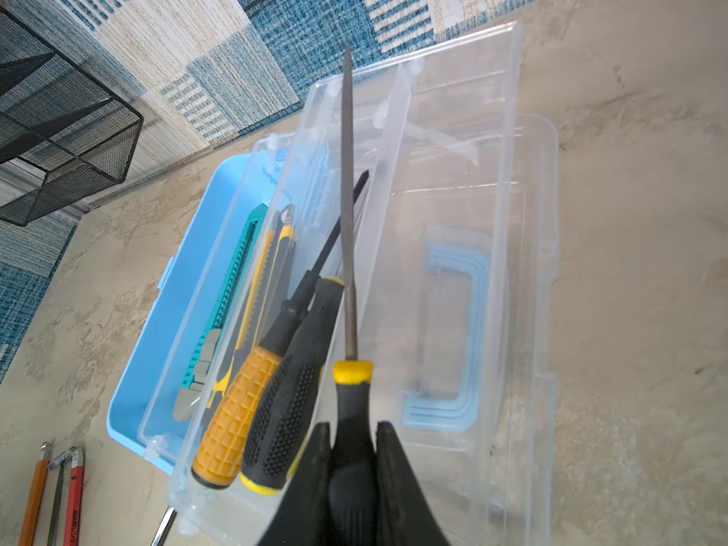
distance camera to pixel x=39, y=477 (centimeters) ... 36.4
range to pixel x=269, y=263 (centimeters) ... 21.4
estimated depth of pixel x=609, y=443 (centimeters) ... 17.7
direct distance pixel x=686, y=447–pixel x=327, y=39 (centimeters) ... 49.1
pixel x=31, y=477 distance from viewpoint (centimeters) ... 38.7
